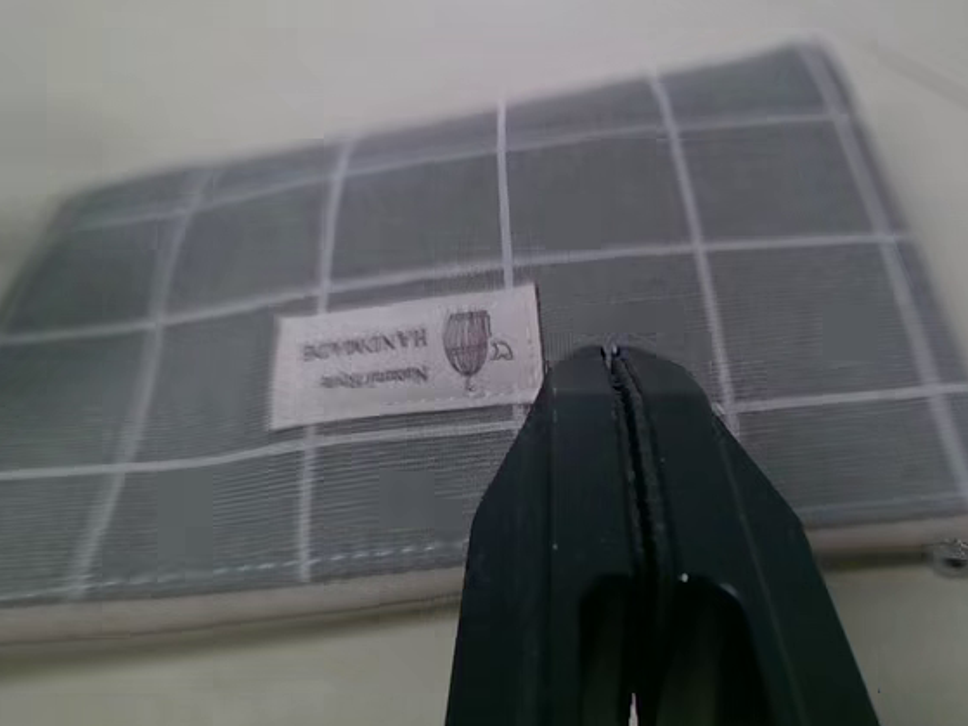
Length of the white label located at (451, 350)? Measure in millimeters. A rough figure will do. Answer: 56 millimeters.
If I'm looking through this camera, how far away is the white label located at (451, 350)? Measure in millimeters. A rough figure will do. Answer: Roughly 138 millimeters from the viewpoint.
